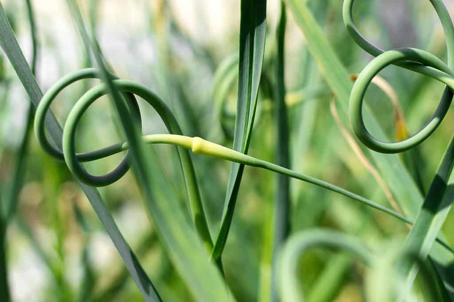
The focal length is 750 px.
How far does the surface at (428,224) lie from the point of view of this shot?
52.8 centimeters
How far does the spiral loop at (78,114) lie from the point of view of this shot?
47.9 centimeters
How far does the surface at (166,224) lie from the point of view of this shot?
43.0 centimeters
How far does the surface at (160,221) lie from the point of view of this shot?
42.9 centimeters
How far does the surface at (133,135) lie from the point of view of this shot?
41.7 centimeters
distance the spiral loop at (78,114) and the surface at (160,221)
9.9 centimeters
